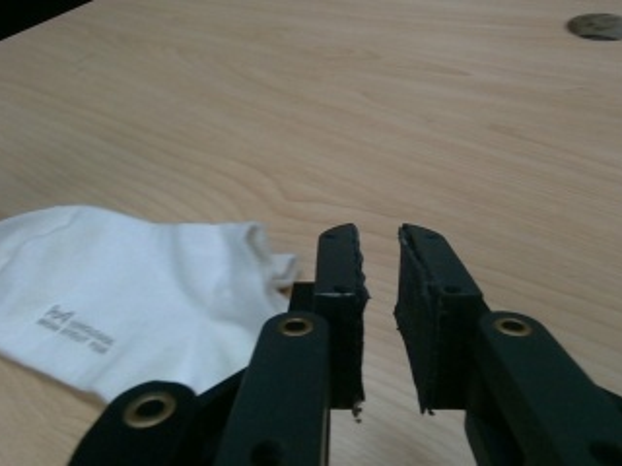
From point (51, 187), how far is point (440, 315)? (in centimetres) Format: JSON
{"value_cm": 27.7}

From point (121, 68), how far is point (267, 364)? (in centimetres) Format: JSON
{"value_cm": 39.1}

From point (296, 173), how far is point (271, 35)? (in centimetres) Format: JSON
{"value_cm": 19.9}

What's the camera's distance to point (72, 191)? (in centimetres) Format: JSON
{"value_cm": 26.7}

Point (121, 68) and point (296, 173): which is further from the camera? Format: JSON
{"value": "point (121, 68)"}

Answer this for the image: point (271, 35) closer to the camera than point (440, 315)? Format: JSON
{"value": false}

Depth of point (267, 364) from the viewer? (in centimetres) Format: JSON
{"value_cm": 6.2}

